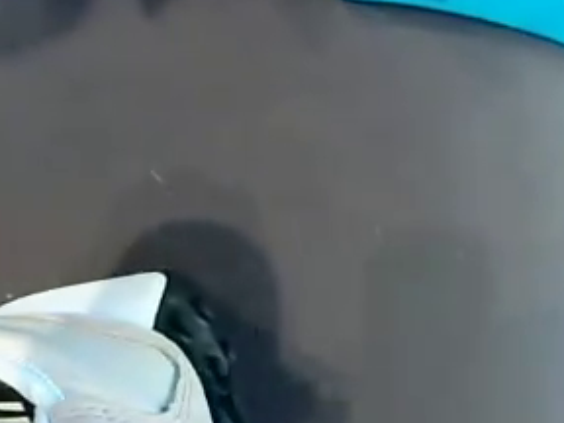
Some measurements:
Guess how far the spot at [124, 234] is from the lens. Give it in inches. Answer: 6.2
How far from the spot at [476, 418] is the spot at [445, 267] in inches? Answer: 3.3
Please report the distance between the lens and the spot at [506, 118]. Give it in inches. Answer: 8.3
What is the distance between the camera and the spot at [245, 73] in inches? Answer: 7.0
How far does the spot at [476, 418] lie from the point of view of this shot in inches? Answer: 7.3
